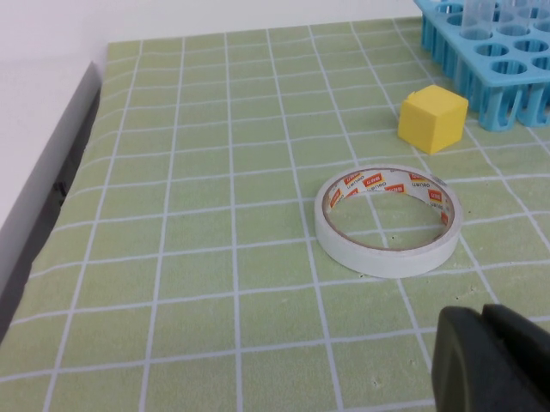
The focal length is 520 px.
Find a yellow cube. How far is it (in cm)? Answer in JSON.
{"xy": [432, 118], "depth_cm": 39.6}
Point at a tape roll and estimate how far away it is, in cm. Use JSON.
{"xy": [390, 263], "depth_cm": 31.1}
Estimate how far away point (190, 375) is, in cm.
27.6
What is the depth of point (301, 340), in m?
0.29
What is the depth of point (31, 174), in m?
0.46
